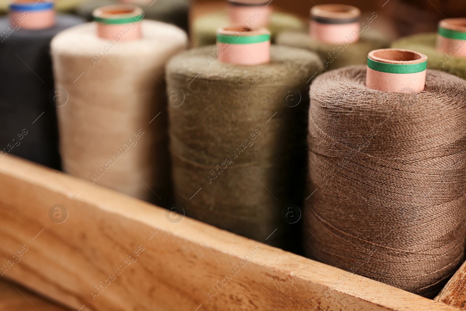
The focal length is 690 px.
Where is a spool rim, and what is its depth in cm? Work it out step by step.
Location: (396, 61)
Edge pixels: (367, 59), (426, 62)
Span in pixels = √((426 − 367)² + (62 − 59)²) = 59 px
Actual span ≈ 1.8 cm
Depth = focal length × actual span / span in pixels = 690 × 1.8 / 59 = 21.1 cm
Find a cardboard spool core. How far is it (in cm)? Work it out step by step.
Location: (396, 77)
Edge pixels: (367, 70), (425, 73)
Span in pixels = √((425 − 367)² + (73 − 70)²) = 58 px
Actual span ≈ 1.8 cm
Depth = focal length × actual span / span in pixels = 690 × 1.8 / 58 = 21.4 cm
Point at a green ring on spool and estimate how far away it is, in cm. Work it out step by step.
Location: (396, 67)
Edge pixels: (367, 66), (426, 68)
Span in pixels = √((426 − 367)² + (68 − 66)²) = 59 px
Actual span ≈ 1.8 cm
Depth = focal length × actual span / span in pixels = 690 × 1.8 / 59 = 21.1 cm
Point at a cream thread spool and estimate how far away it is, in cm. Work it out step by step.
Location: (117, 106)
Edge pixels: (107, 7), (125, 193)
Span in pixels = √((125 − 107)² + (193 − 7)²) = 187 px
Actual span ≈ 7.5 cm
Depth = focal length × actual span / span in pixels = 690 × 7.5 / 187 = 27.7 cm
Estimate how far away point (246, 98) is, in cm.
23.6
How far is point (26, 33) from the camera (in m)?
0.293
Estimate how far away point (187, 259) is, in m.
0.243
